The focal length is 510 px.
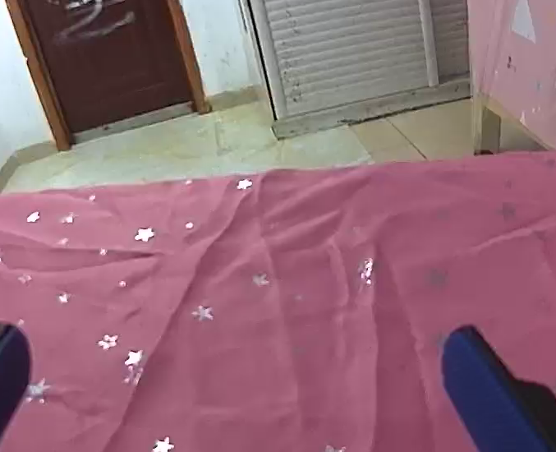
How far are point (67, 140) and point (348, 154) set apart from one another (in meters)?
1.64

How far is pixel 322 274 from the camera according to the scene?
0.817ft

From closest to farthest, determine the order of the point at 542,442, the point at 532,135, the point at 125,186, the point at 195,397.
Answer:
1. the point at 542,442
2. the point at 195,397
3. the point at 125,186
4. the point at 532,135

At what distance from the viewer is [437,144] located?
76.23 inches

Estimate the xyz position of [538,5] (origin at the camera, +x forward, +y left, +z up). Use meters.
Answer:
(1.170, -0.735, 0.591)

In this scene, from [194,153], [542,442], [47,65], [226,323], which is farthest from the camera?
[47,65]

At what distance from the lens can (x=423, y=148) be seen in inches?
76.10

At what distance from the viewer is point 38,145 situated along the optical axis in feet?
8.88

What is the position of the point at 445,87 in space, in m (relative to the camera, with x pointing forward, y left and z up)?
(2.198, -0.786, 0.629)

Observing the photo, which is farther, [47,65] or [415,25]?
[47,65]

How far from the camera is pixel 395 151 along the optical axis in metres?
1.95

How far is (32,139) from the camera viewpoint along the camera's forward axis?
2.68m

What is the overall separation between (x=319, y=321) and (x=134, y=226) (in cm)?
15.4

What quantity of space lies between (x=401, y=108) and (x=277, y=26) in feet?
2.24

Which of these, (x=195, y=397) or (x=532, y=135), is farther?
(x=532, y=135)

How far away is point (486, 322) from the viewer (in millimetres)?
201

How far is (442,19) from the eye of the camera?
2.06m

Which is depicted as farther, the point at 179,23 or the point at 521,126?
the point at 179,23

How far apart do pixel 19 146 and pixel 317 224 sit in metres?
2.89

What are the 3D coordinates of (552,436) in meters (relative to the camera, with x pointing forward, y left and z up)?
(0.073, -0.048, -0.037)

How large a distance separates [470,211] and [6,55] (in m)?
2.81

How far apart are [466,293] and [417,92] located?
2.15 meters

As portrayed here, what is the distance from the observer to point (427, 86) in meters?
2.21
